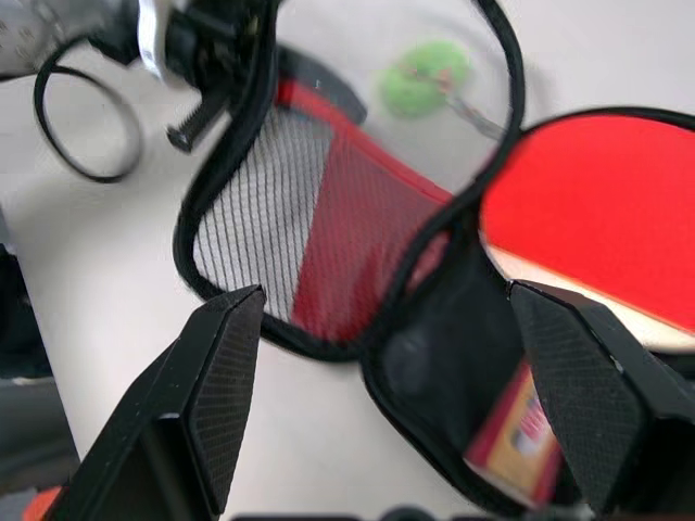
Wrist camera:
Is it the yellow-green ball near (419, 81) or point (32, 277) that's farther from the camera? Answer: The yellow-green ball near (419, 81).
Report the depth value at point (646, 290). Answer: 22.6 centimeters.
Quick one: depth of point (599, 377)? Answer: 6.9 centimeters.
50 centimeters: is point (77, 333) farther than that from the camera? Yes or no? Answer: No.
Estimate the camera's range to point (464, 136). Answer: 30.7 centimeters.
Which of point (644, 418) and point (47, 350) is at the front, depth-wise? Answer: Point (644, 418).
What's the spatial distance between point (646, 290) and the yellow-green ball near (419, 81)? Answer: 21.9 centimeters.
